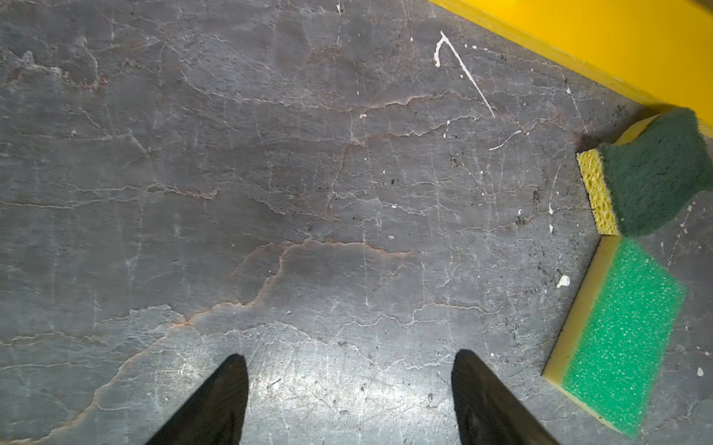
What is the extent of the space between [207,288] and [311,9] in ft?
0.567

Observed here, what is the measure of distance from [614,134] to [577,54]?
0.242 feet

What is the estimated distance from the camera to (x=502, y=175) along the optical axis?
0.223 meters

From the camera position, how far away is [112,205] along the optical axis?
0.158 m

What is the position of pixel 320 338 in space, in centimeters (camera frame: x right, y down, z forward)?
(-2.2, 6.5, 18.6)

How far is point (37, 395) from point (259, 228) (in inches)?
4.99

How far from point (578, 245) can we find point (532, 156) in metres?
0.076

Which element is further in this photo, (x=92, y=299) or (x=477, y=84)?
(x=477, y=84)

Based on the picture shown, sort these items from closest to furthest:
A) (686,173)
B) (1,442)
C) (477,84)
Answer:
(1,442)
(477,84)
(686,173)

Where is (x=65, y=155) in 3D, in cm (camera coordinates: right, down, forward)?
(-15.2, -3.3, 15.2)

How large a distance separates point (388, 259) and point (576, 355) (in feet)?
0.477

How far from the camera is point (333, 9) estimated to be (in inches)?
7.51

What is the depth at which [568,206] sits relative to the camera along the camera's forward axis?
0.784 ft

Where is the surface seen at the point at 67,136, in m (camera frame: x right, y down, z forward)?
(-0.152, -0.042, 0.153)

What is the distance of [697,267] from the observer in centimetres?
27.7

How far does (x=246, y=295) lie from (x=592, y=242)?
261 millimetres

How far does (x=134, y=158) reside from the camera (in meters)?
0.161

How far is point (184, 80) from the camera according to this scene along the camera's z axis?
0.549 ft

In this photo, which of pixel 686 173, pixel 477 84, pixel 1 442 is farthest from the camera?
pixel 686 173

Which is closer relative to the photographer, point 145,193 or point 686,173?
point 145,193

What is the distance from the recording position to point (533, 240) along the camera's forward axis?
0.229 m

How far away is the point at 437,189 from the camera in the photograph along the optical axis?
0.208m

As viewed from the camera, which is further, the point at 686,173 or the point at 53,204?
the point at 686,173
